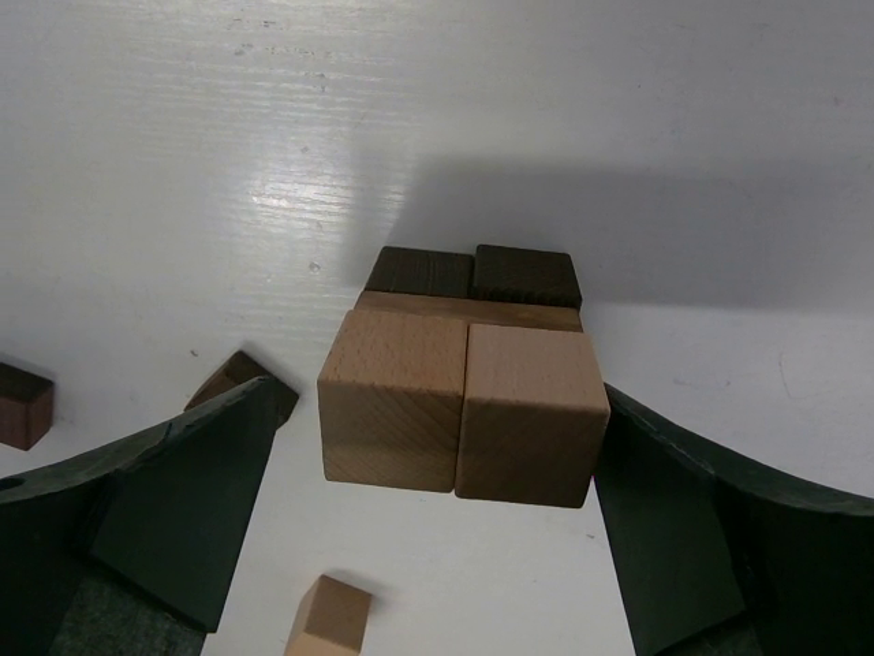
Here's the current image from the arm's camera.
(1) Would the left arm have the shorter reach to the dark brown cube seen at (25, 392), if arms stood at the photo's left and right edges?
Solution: yes
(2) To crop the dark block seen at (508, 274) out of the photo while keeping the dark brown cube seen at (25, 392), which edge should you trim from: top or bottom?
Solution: top
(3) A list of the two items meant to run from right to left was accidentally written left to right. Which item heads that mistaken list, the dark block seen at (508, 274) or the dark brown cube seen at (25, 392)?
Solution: the dark brown cube
